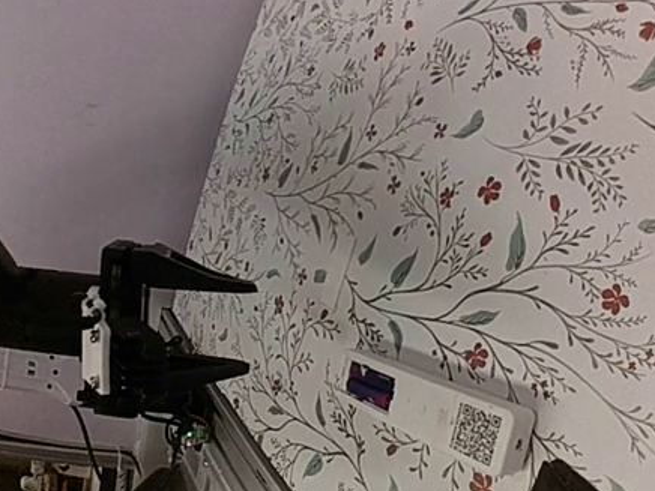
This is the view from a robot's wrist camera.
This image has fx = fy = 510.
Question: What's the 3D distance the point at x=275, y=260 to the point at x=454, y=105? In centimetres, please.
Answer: It comes to 25.0 centimetres.

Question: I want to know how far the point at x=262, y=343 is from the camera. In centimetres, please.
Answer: About 49.8 centimetres from the camera.

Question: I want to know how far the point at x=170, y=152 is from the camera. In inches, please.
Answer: Roughly 30.7 inches.

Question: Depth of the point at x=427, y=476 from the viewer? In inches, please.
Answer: Maybe 11.1 inches.

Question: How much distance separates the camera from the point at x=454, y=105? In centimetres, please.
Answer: It's 32.7 centimetres away.

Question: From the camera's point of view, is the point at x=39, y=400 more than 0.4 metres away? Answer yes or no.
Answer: yes

